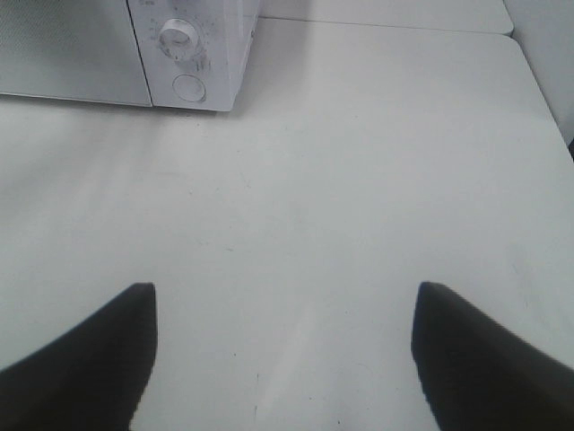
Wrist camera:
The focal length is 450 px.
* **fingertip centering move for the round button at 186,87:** 4.0 inches to the left and 0.4 inches up
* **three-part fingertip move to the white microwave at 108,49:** 7.0 inches to the left, 1.9 inches up and 15.6 inches forward
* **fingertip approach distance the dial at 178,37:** 14.2 inches
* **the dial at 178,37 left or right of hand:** left
